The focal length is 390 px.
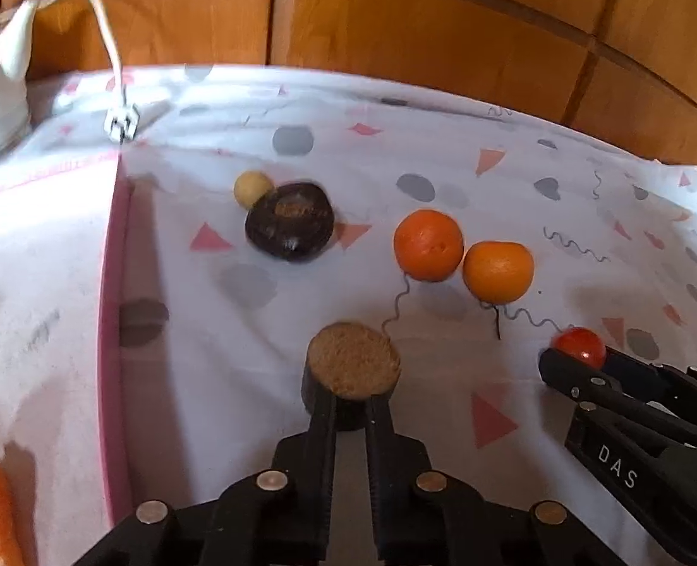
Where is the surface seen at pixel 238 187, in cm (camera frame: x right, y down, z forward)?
(-6.6, -5.8, 22.4)

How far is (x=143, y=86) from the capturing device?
0.335 m

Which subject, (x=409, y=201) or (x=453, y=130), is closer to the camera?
(x=409, y=201)

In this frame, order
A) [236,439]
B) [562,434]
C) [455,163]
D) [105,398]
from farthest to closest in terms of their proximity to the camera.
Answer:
[455,163]
[562,434]
[236,439]
[105,398]

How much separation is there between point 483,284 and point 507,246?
0.086ft

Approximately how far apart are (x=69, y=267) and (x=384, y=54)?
1.250 feet

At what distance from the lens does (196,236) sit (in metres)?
0.205

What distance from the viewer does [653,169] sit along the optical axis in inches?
16.80

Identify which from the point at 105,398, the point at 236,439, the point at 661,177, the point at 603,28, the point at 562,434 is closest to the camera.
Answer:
the point at 105,398

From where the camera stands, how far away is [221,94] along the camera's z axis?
35.9 centimetres

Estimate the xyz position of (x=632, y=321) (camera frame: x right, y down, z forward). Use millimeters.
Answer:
(206, 25, 226)

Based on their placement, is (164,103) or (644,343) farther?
(164,103)

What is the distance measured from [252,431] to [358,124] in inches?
11.69

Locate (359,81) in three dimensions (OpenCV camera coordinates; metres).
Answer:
(0.013, -0.222, 0.387)

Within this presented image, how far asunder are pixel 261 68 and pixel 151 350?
12.90 inches

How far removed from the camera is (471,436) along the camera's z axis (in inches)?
5.91

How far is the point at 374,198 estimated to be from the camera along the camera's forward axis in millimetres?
268

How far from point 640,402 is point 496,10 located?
17.00 inches

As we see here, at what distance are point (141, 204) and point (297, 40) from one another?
0.277 m

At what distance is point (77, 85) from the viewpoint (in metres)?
0.316

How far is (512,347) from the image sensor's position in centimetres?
19.2

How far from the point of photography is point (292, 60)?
1.260ft

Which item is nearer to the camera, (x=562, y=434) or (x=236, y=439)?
(x=236, y=439)
